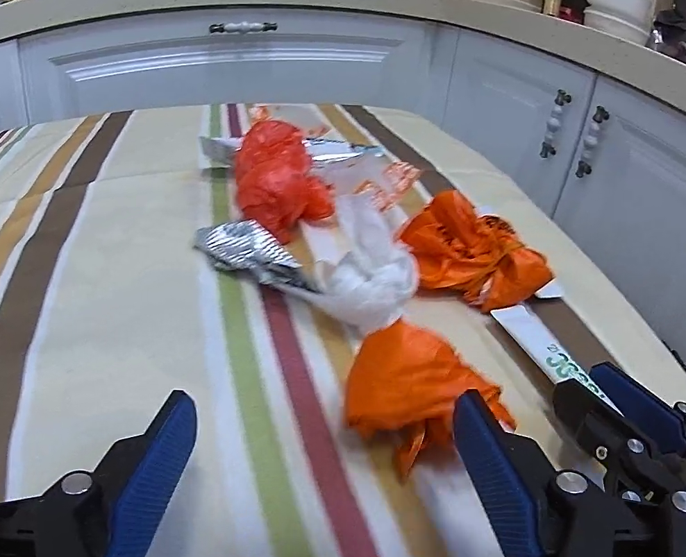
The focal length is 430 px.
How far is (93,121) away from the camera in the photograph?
0.412 m

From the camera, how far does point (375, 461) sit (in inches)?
5.60

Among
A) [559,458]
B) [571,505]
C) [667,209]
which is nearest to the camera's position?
[571,505]

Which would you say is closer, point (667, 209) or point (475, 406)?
point (475, 406)

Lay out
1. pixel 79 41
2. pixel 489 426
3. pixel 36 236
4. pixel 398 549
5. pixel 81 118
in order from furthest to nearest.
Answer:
pixel 79 41 > pixel 81 118 > pixel 36 236 > pixel 398 549 > pixel 489 426

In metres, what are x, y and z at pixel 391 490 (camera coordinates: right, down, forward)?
(0.017, 0.072, 0.133)

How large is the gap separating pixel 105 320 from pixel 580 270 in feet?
0.939

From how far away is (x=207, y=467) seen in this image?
0.132 metres

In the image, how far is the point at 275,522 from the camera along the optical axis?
0.119 metres

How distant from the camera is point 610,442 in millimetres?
120

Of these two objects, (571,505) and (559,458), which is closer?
(571,505)

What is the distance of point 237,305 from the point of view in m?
0.198

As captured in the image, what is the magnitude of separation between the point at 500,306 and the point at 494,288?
0.037 feet

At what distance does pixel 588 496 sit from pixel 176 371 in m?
0.152

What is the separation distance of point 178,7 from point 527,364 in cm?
70.5

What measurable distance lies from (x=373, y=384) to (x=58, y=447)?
119mm

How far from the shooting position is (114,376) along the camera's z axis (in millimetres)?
155

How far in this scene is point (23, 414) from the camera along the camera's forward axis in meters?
0.131

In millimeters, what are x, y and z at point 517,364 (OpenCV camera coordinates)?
(82, 40, 187)

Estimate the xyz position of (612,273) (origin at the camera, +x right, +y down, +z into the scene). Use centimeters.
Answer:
(41.9, -1.0, 57.0)

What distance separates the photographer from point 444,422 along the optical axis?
0.421 ft

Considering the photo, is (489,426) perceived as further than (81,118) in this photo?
No

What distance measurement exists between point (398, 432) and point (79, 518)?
0.117 meters
